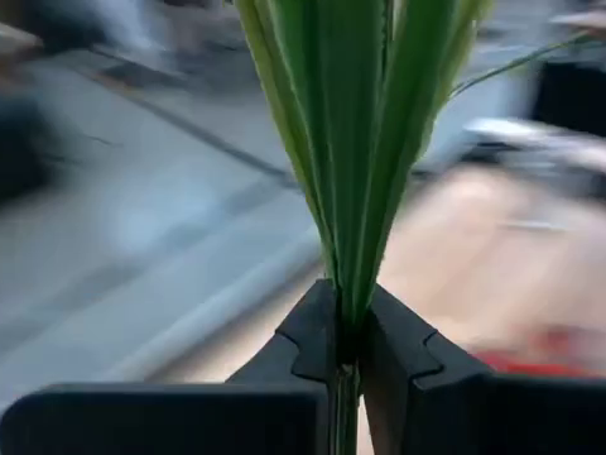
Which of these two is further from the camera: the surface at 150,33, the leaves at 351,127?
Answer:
the surface at 150,33
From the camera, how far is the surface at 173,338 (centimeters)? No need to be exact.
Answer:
approximately 159 centimeters
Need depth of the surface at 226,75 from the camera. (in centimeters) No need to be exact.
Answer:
approximately 346 centimeters
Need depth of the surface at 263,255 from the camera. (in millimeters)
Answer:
approximately 1907 millimeters
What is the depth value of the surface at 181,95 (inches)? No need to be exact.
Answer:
approximately 144 inches
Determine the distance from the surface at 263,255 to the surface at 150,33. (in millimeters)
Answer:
approximately 2708 millimeters
